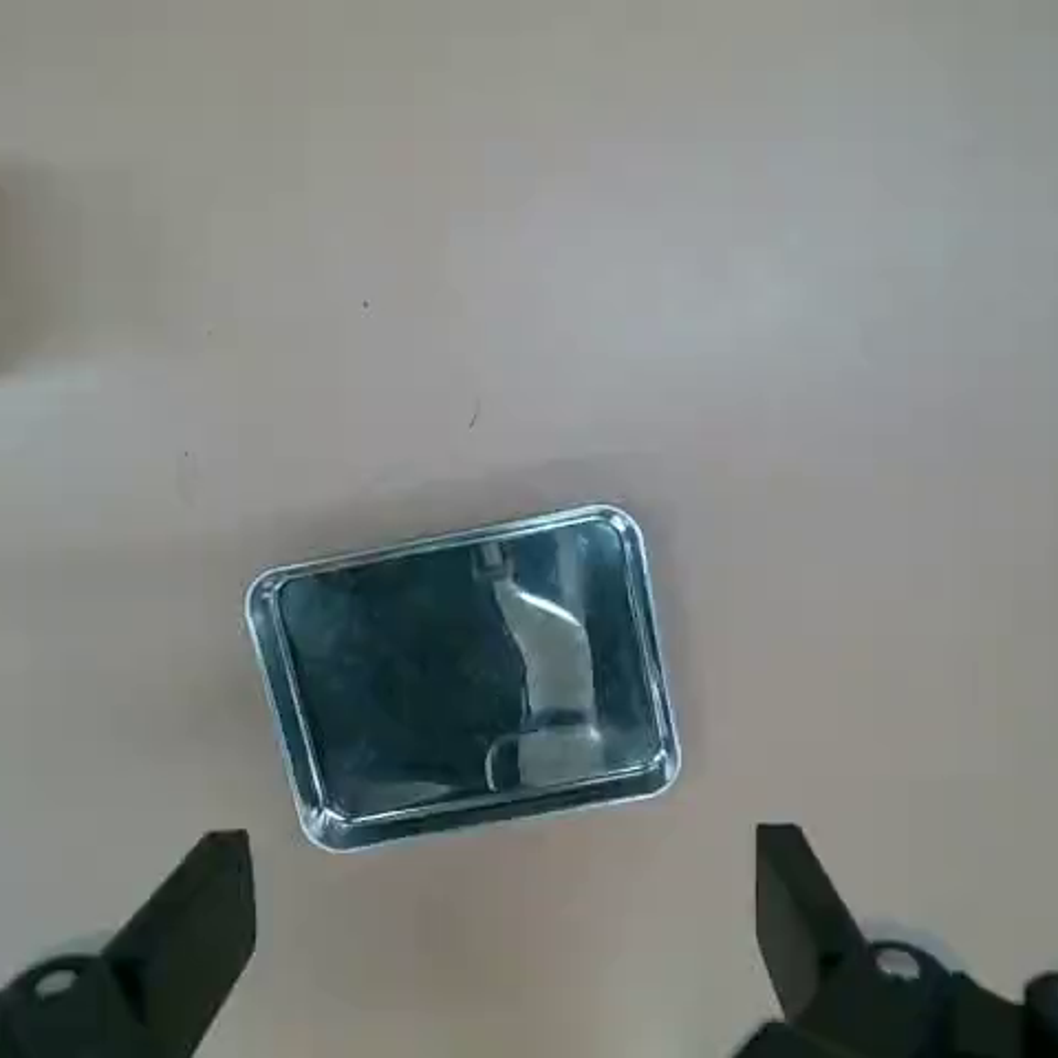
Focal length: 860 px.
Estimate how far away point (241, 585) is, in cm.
57.7
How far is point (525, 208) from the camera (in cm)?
53.8
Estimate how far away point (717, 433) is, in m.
0.560
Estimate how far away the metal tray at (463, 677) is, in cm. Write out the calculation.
Actual size ≈ 26.4 cm
Opposite edges: (277, 712), (657, 644)
Size in the image = √((657 − 277)² + (712 − 644)²) = 386 px
Distance = focal length × actual size ÷ size in the image = 860 × 26.4 ÷ 386 = 58.8 cm
